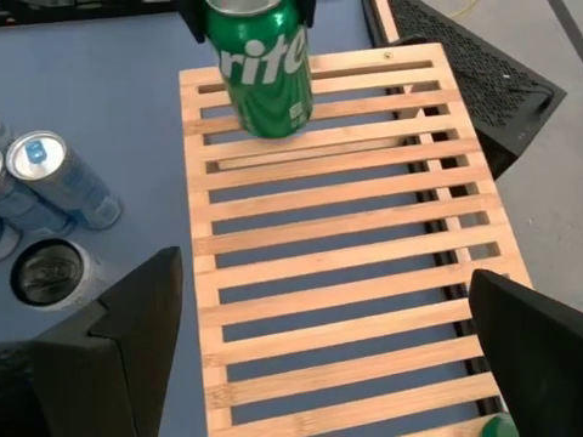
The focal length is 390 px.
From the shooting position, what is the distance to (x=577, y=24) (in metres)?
1.770

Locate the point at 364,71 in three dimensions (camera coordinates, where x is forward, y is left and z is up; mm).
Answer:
(375, -71, 142)

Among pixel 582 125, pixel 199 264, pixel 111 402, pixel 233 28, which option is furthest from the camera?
pixel 582 125

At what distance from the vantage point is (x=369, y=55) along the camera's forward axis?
37.6cm

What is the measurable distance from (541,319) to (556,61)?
6.861 feet

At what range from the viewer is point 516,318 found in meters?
0.086

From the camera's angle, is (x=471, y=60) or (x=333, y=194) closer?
(x=333, y=194)

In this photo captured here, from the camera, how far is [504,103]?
35.20 inches

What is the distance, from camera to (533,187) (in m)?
1.417

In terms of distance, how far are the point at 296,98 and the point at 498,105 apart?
782mm

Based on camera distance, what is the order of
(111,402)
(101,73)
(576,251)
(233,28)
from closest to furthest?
(111,402), (233,28), (101,73), (576,251)

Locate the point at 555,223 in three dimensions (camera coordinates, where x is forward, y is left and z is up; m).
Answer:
(1.355, -0.949, -0.020)

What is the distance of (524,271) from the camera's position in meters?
0.299

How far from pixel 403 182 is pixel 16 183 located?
1.197ft

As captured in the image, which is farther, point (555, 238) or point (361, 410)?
point (555, 238)

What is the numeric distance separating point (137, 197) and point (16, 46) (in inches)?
12.59

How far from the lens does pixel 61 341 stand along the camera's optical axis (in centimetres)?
6.6

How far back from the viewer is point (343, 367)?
0.897 ft

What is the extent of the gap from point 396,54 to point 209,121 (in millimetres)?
191

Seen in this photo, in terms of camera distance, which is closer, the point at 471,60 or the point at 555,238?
the point at 471,60

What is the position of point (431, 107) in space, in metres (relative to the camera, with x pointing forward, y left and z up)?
(0.389, -0.142, 0.112)

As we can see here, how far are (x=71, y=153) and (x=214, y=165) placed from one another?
15.0cm

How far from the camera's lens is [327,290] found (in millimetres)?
293
